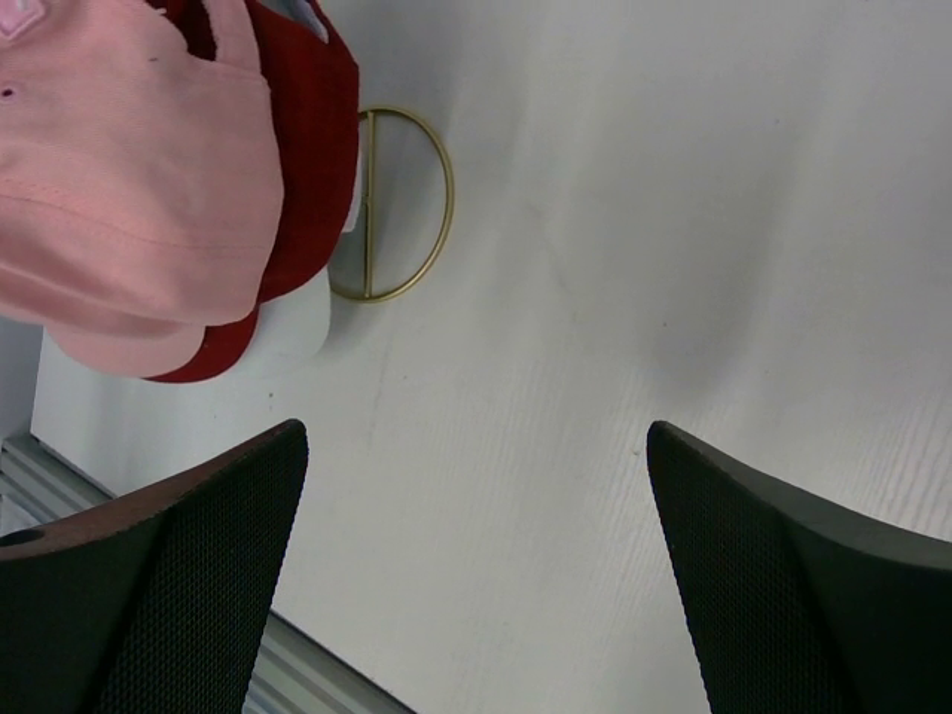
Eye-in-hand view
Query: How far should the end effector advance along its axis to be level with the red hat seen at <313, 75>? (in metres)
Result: 0.155 metres
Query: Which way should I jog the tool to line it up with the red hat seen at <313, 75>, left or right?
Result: Left
